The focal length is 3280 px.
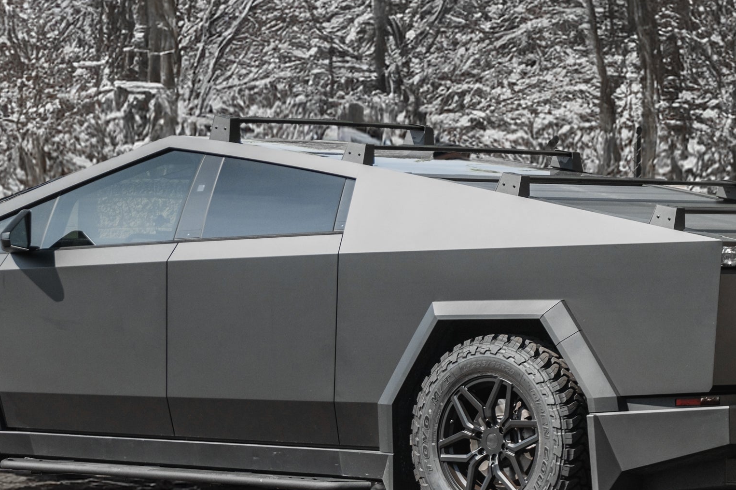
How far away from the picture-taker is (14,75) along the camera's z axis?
109 feet

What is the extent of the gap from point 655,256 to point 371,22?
26833 mm

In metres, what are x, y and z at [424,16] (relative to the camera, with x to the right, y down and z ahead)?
(0.66, -2.68, 38.47)

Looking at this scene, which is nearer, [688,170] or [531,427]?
[531,427]

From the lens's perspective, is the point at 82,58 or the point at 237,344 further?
the point at 82,58

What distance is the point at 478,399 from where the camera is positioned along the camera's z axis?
1195cm

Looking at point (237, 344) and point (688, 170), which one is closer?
point (237, 344)

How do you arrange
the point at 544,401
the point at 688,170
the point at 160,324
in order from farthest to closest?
the point at 688,170 > the point at 160,324 > the point at 544,401

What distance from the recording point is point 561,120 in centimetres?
3867

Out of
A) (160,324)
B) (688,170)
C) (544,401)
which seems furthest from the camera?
(688,170)

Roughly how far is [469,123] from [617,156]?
15.9ft

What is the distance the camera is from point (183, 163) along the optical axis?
45.8 ft

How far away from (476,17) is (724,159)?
4269 millimetres

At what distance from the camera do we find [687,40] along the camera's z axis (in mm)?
34051

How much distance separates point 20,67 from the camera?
3316 cm

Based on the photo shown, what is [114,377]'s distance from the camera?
13.8m

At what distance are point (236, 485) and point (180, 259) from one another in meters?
1.00

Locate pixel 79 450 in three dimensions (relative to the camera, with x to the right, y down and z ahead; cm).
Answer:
(-123, 88, 1402)

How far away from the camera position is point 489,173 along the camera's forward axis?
44.4ft

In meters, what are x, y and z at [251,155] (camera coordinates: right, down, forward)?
(-0.48, -0.37, 13.54)

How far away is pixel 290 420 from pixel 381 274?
0.86m

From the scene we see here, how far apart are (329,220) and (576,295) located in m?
1.73

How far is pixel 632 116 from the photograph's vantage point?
35.6 m
